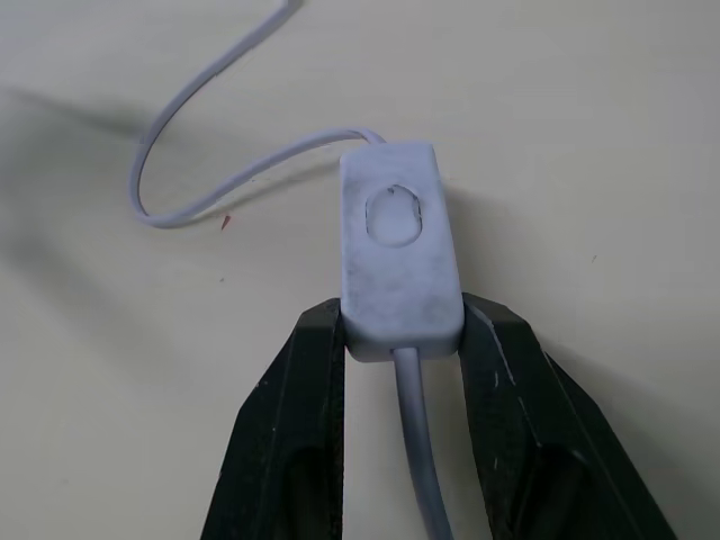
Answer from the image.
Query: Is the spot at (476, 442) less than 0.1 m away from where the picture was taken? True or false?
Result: true
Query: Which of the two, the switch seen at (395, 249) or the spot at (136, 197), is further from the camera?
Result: spot at (136, 197)
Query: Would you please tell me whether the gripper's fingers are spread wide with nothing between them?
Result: No, there is a small pale box between them.
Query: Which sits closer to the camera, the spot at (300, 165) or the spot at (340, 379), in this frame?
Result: spot at (340, 379)
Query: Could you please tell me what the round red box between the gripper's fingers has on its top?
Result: It's white and rectangular, with an oval outline on top.
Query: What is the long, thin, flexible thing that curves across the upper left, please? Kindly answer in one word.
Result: Cable
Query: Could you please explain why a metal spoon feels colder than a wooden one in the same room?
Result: Metal conducts heat away from your hand faster than wood does.
